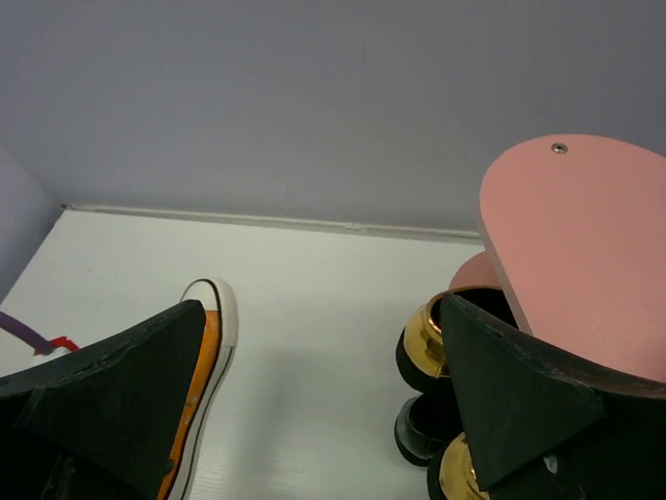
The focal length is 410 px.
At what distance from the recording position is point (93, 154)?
71.7 cm

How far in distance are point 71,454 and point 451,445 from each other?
0.311 m

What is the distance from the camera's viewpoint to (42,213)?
82.7 cm

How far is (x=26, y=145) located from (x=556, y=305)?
0.859 m

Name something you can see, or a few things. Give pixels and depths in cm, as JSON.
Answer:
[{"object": "pink oval-board shoe shelf", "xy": [592, 230], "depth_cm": 29.1}]

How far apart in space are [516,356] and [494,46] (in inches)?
18.80

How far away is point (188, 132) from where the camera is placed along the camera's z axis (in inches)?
25.35

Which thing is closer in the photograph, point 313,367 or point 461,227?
point 313,367

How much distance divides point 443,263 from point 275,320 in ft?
0.986

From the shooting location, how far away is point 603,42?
1.452 feet

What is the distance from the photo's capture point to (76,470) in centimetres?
7.6

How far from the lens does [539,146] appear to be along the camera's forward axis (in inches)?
13.49

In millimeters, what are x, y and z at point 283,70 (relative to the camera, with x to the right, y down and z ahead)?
(-66, -236, 528)

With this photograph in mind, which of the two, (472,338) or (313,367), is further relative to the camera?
(313,367)

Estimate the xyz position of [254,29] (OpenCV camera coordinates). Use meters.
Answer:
(-0.096, -0.266, 0.487)

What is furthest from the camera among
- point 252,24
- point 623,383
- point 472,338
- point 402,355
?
point 252,24

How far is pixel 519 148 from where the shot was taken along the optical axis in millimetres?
344

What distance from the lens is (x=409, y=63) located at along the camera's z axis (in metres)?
0.496
